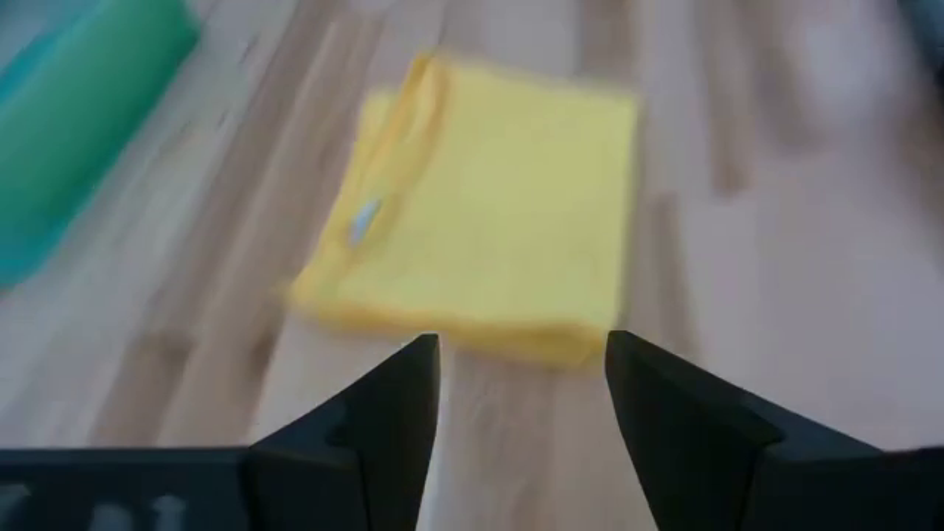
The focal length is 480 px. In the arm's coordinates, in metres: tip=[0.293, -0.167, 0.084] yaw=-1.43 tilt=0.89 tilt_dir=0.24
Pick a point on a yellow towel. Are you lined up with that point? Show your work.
Yellow towel: pixel (469, 251)
Going straight down, the gripper lands at: (531, 441)
Gap right in the image ≈ -0.025 m
Gap up in the image ≈ 0.086 m
Image right, in the arm's axes = (cos(yaw), sin(yaw)) = (cos(-1.43), sin(-1.43)) = (0.140, -0.990)
Image up, in the arm's axes = (-sin(yaw), cos(yaw)) = (0.990, 0.140)
Move = gap right * image right + gap up * image up = -0.025 * (0.140, -0.990) + 0.086 * (0.990, 0.140) = (0.082, 0.037) m
New position = tip + move = (0.293, -0.167) + (0.082, 0.037) = (0.375, -0.130) m
Length of the move = sqrt(0.082^2 + 0.037^2) = 0.090 m
Lined up (within 0.02 m)? 0.090 >= 0.02, so no
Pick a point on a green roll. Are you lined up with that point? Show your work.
Green roll: pixel (83, 81)
Going straight down, the gripper lands at: (531, 441)
Gap right in the image ≈ -0.265 m
Gap up in the image ≈ 0.213 m
Image right, in the arm's axes = (cos(yaw), sin(yaw)) = (cos(-1.43), sin(-1.43)) = (0.140, -0.990)
Image up, in the arm's axes = (-sin(yaw), cos(yaw)) = (0.990, 0.140)
Move = gap right * image right + gap up * image up = -0.265 * (0.140, -0.990) + 0.213 * (0.990, 0.140) = (0.174, 0.292) m
New position = tip + move = (0.293, -0.167) + (0.174, 0.292) = (0.467, 0.125) m
Length of the move = sqrt(0.174^2 + 0.292^2) = 0.340 m
Lined up (within 0.02 m)? 0.340 >= 0.02, so no
